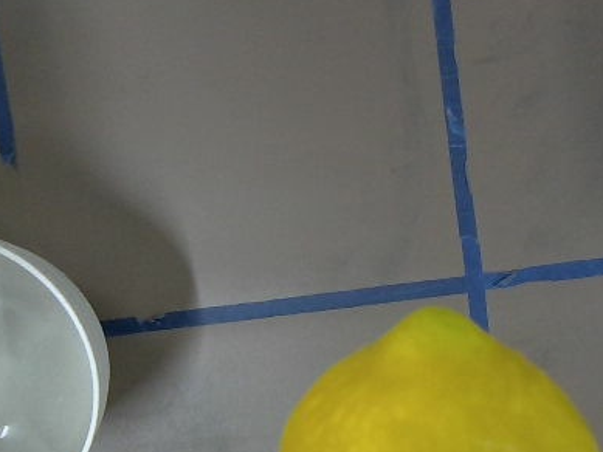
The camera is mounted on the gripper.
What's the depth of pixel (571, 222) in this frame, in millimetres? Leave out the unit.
383

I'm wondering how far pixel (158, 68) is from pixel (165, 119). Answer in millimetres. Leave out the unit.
27

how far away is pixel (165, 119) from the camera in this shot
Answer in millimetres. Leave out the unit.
397

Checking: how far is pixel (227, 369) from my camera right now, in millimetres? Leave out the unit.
410

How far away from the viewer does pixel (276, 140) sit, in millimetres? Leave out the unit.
393

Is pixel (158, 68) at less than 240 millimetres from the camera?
nope

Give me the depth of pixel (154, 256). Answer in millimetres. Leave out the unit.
406

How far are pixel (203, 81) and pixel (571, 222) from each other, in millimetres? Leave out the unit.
213

